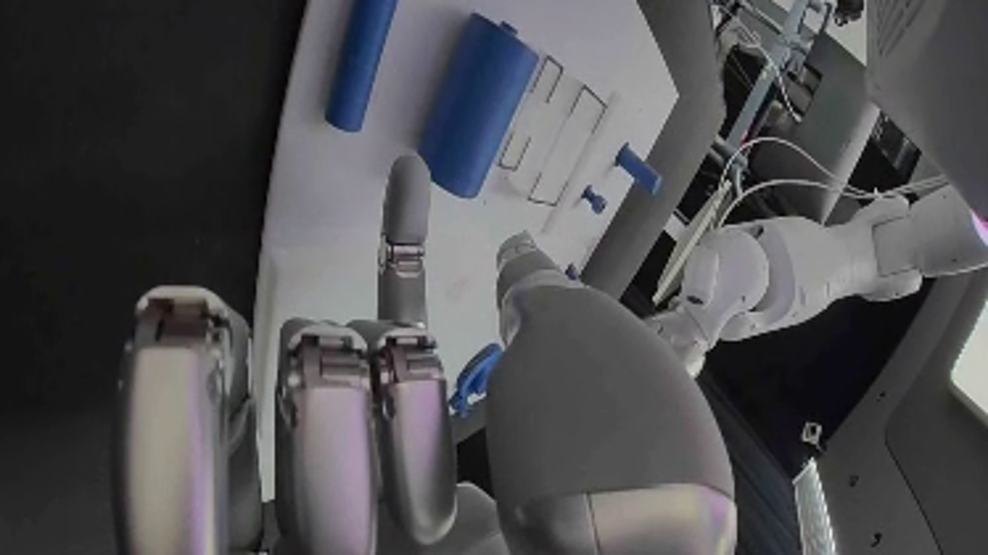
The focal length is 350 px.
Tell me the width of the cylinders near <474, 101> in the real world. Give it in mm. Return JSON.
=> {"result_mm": 32}
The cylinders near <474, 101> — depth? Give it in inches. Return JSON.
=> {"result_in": 5.5}
